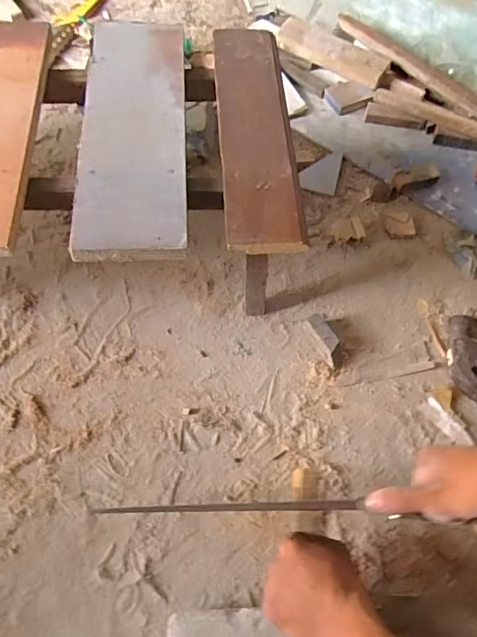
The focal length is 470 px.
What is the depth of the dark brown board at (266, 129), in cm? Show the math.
Opposite edges: (243, 29), (267, 256)
Actual span ≈ 26.0 cm
Span in pixels = √((267 − 243)² + (256 − 29)²) = 228 px
Depth = focal length × actual span ÷ span in pixels = 470 × 26.0 ÷ 228 = 53.6 cm
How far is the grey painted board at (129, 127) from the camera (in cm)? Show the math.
Opposite edges: (129, 21), (127, 258)
Actual span ≈ 26.1 cm
Span in pixels = √((129 − 127)² + (258 − 21)²) = 237 px
Depth = focal length × actual span ÷ span in pixels = 470 × 26.1 ÷ 237 = 51.8 cm
